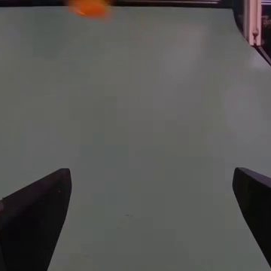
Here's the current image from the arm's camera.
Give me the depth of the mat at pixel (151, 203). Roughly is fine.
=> 21 centimeters
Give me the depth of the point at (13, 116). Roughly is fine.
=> 26 centimeters
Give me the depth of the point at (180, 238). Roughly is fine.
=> 19 centimeters
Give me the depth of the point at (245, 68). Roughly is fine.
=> 34 centimeters
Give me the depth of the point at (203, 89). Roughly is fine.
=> 31 centimeters
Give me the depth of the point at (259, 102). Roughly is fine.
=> 30 centimeters
